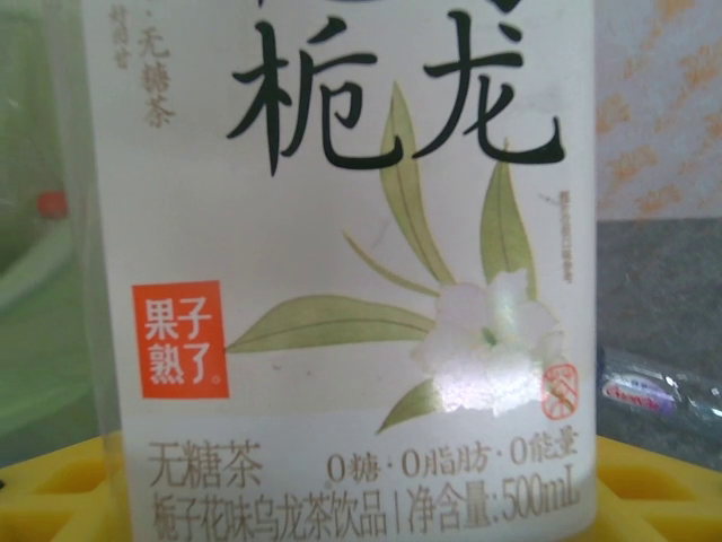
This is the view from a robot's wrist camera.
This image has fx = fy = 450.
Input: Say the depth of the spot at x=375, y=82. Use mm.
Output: 52 mm
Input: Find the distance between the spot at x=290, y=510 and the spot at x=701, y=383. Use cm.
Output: 50.0 cm
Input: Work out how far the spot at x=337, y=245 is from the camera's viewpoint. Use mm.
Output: 52 mm
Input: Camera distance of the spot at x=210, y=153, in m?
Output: 0.051 m
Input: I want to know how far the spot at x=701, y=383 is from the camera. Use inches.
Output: 16.3 in
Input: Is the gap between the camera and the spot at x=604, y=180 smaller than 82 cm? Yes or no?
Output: Yes
